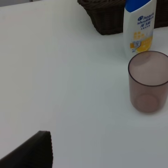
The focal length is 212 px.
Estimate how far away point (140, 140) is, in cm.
36.0
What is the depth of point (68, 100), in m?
0.41
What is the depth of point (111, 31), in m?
0.51
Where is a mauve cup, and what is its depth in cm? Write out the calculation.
Position in the image: (150, 81)
Edges: (151, 51), (151, 113)
Span in the image = 113 - 51 = 62 px
Real span ≈ 11.0 cm
Distance = focal length · real span / span in the image = 212 · 11.0 / 62 = 37.6 cm
